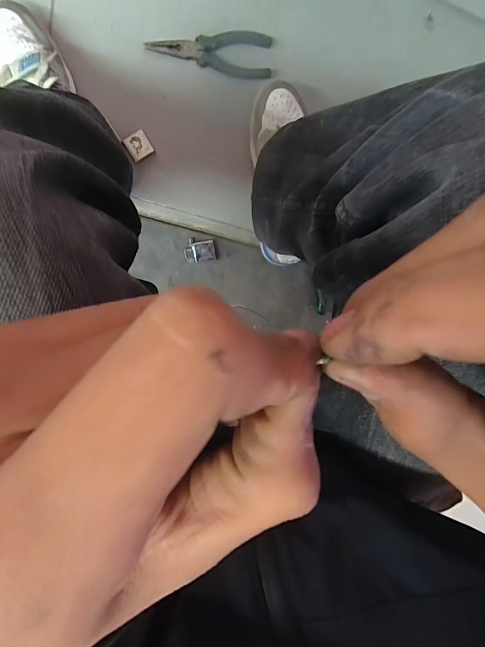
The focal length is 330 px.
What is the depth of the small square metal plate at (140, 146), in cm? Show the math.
Opposite edges: (131, 134), (146, 158)
Physical size parallel to the image plane ≈ 4.6 cm
Apparent size = √((146 − 131)² + (158 − 134)²) = 28 px
Distance from the camera = focal length × physical size ÷ apparent size = 330 × 4.6 ÷ 28 = 54.2 cm
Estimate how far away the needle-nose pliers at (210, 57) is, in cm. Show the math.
Opposite edges: (146, 42), (268, 48)
Physical size parallel to the image plane ≈ 19.1 cm
Apparent size = √((268 − 146)² + (48 − 42)²) = 122 px
Distance from the camera = focal length × physical size ÷ apparent size = 330 × 19.1 ÷ 122 = 51.7 cm
